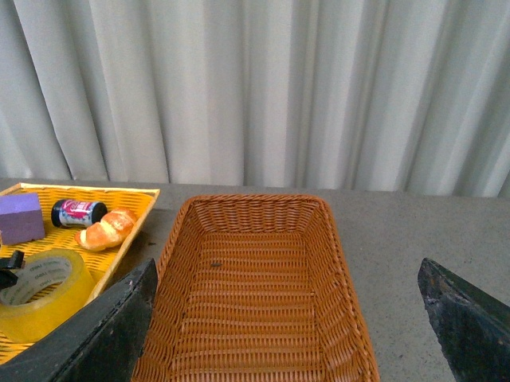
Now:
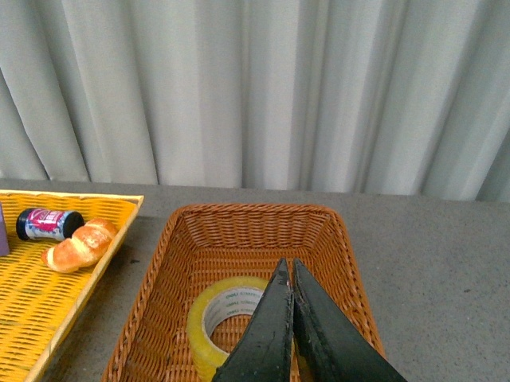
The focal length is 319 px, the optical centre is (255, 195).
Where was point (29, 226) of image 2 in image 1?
[62, 214]
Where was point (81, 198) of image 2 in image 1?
[105, 191]
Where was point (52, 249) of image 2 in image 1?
[84, 230]
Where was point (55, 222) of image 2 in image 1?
[84, 210]
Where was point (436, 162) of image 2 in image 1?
[416, 162]
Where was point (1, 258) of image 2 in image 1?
[38, 240]
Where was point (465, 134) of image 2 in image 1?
[440, 136]
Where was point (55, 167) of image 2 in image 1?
[78, 167]
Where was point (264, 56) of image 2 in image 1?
[262, 70]
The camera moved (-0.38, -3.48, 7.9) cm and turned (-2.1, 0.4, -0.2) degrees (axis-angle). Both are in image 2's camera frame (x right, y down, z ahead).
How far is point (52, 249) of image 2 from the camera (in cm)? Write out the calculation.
Same point in image 1: (84, 230)
Lens distortion: small
With the camera's turn undone = (84, 230) rotated by (2.1, -0.4, 0.2) degrees = (82, 218)
Shift in y = 218 - 249 = -31 px
Pixels from centre = 218 - 195 = 23 px
Depth = (focal length · move down - pixels from centre · move ahead) / shift = (319 · (-3.48) - 23 · 7.9) / (-31) = (-1110.12 - 181.7) / (-31) = -1291.82 / (-31) = 41.7 cm
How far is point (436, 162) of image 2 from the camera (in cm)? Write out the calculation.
Same point in image 1: (416, 162)
Lens distortion: small
With the camera's turn undone = (416, 162) rotated by (2.1, -0.4, 0.2) degrees = (414, 151)
Shift in x = 414 - 436 = -22 px
Pixels from centre = 414 - 255 = 159 px
Depth = (focal length · move right - pixels from centre · move ahead) / shift = (319 · (-0.38) - 159 · 7.9) / (-22) = (-121.22 - 1256.1) / (-22) = -1377.32 / (-22) = 62.6 cm
